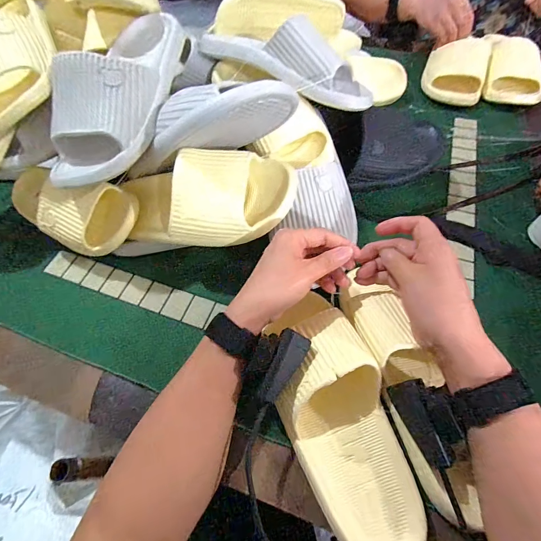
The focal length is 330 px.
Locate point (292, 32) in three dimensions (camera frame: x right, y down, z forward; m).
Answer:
(0.026, -0.290, 0.399)

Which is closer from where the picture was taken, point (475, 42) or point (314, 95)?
point (314, 95)

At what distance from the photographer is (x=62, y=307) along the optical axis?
0.411 meters

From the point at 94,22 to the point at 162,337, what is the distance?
1.539 ft

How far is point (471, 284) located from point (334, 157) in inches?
9.56

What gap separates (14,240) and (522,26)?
1054 millimetres

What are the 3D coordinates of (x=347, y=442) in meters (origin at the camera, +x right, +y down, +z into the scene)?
(0.073, 0.166, 0.316)

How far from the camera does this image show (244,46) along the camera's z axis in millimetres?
446

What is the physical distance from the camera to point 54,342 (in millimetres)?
386

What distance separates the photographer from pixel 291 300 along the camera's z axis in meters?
0.317

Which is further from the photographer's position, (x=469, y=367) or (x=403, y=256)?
(x=403, y=256)

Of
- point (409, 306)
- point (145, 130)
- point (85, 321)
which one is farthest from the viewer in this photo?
point (85, 321)

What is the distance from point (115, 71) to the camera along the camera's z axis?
1.158 ft

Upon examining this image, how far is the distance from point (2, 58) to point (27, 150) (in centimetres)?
9.9

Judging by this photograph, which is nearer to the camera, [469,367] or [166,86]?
[469,367]

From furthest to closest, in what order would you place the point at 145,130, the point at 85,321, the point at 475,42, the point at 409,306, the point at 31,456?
the point at 475,42 → the point at 31,456 → the point at 85,321 → the point at 145,130 → the point at 409,306

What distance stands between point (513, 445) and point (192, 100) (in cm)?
41.2

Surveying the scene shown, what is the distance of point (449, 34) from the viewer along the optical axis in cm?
66.5

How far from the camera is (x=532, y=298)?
419mm

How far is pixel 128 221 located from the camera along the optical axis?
0.404 metres

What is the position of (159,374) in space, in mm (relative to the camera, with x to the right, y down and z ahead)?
(-128, 120, 368)

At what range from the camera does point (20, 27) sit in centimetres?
37.4

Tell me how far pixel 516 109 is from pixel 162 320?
747 mm
